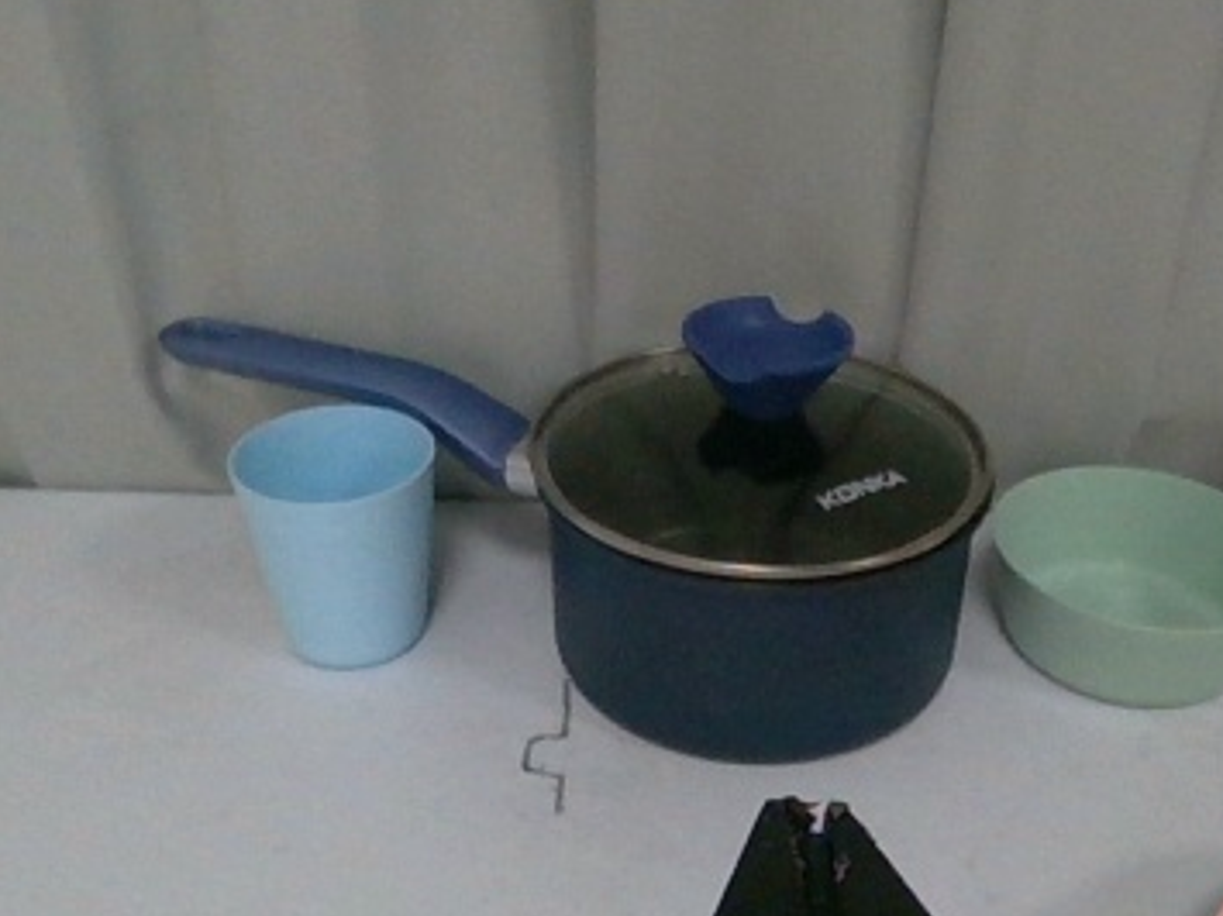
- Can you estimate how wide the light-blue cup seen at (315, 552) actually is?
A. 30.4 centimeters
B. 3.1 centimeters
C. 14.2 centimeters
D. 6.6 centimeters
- D
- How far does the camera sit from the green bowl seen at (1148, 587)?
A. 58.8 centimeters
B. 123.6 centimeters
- A
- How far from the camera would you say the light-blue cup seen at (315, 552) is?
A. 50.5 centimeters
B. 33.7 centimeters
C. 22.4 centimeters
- A
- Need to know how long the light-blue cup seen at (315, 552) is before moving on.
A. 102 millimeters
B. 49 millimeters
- A
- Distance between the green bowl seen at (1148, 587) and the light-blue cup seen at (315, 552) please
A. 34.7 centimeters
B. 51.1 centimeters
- A
